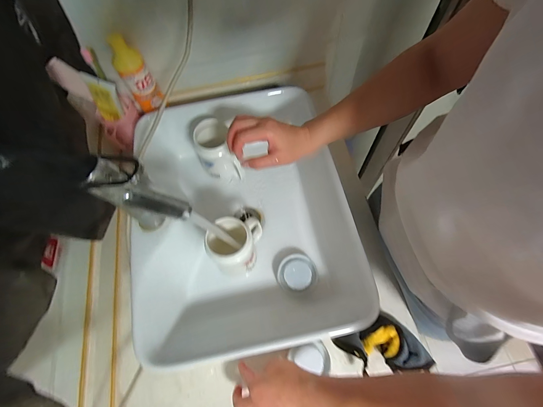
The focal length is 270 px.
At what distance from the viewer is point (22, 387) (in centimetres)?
28.7

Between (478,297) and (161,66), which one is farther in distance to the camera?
(161,66)

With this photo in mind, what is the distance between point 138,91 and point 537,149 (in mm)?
624

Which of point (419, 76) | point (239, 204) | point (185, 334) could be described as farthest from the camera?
point (239, 204)

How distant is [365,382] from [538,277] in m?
0.230

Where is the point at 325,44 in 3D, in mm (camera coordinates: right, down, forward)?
(133, -390, 666)

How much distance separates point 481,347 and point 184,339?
1.427 feet

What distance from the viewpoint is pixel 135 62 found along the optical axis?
0.522 metres

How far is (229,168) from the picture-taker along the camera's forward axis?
56.8cm

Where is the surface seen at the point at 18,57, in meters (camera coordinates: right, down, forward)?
(-0.367, -0.212, 0.394)

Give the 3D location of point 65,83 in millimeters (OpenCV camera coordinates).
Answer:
(-393, -229, 518)

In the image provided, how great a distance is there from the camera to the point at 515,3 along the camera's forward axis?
226 millimetres

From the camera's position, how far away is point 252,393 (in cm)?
39.6

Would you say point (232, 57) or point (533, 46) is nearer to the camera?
point (533, 46)

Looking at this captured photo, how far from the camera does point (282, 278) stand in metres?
0.509

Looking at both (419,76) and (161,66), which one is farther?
(161,66)

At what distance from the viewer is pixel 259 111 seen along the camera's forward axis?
1.974 feet

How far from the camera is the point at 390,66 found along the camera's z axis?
38.8 cm

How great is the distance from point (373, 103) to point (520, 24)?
0.201 m

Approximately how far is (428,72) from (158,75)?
56.3 centimetres

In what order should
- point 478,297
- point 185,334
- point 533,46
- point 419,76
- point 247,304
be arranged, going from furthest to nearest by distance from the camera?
point 247,304 → point 185,334 → point 419,76 → point 478,297 → point 533,46

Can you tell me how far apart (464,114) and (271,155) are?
0.245 meters

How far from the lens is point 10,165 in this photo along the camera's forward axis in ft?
0.950
